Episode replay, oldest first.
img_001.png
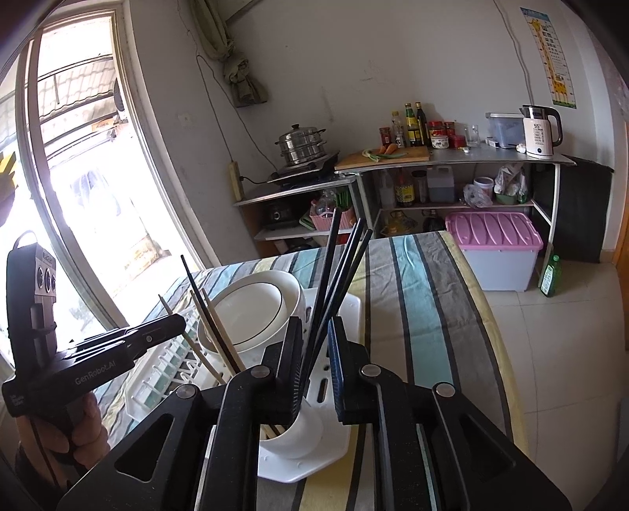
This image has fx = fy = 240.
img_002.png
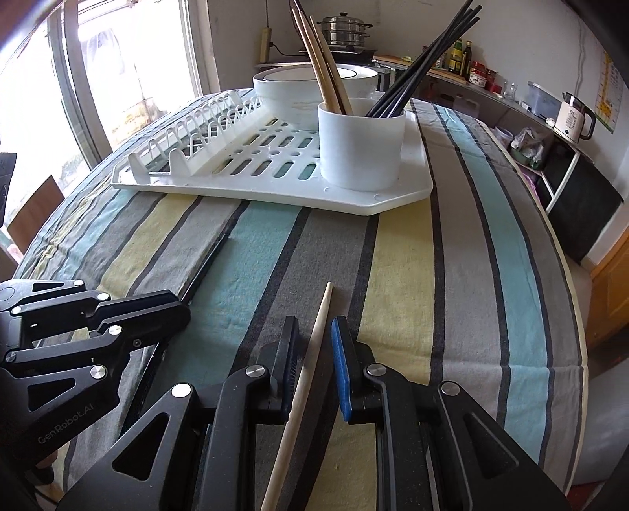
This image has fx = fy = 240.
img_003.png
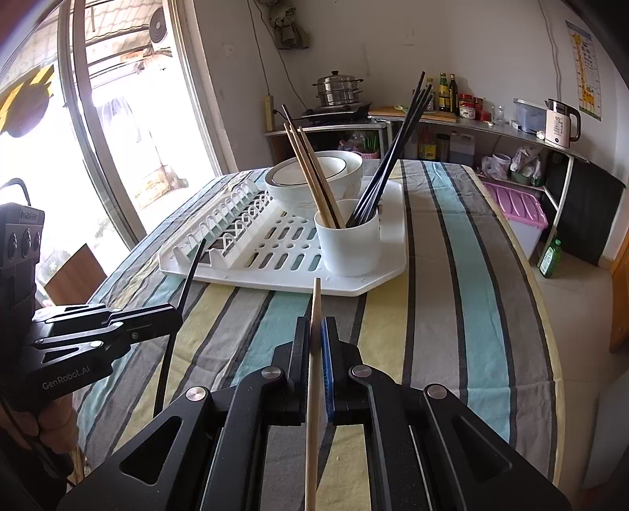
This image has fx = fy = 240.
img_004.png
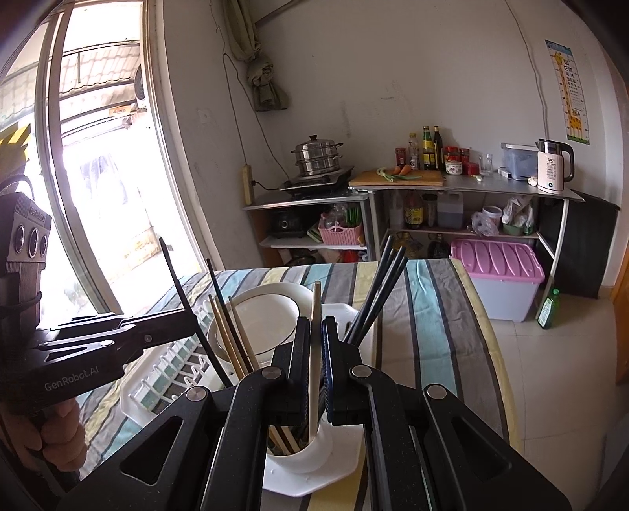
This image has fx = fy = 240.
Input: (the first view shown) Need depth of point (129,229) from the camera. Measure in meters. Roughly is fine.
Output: 2.5
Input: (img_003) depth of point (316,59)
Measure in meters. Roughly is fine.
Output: 1.2
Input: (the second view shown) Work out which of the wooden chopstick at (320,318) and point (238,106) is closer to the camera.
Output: wooden chopstick at (320,318)
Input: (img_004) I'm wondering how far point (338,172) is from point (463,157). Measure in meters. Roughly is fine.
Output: 0.7
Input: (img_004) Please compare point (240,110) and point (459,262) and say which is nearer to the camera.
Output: point (459,262)
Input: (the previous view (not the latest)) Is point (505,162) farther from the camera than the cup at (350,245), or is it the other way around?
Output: point (505,162)
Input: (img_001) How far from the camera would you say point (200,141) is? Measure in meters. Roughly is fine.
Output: 1.1
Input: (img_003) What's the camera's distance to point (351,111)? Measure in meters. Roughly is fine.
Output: 1.0
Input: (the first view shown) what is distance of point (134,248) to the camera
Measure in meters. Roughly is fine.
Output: 2.9
